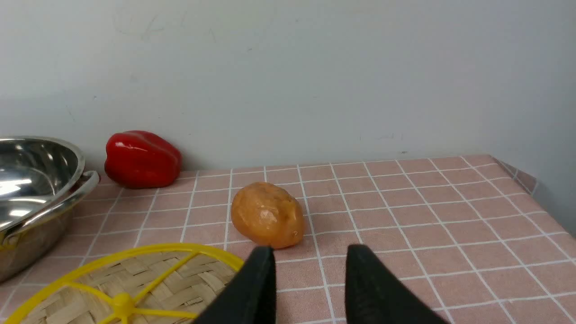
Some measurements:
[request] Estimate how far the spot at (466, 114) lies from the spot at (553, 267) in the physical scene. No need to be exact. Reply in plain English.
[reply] The actual distance between the spot at (553, 267) and the spot at (466, 114) is close to 27 cm.
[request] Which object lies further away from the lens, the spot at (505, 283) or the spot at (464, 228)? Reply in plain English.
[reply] Of the spot at (505, 283) and the spot at (464, 228), the more distant from the viewpoint is the spot at (464, 228).
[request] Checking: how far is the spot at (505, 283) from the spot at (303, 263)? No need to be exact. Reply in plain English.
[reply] Measured in 3D, the distance from the spot at (505, 283) to the spot at (303, 263) is 19 cm.
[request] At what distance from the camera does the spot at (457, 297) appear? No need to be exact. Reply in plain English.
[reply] From the lens, the spot at (457, 297) is about 36 cm away.
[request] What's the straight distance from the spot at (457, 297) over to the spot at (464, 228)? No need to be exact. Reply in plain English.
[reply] The direct distance between the spot at (457, 297) and the spot at (464, 228) works out to 11 cm.
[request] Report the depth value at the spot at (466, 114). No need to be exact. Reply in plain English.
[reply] Measured from the camera, the spot at (466, 114) is 59 cm away.
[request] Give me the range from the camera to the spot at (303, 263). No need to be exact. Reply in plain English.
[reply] Along the camera's viewing axis, the spot at (303, 263) is 41 cm out.
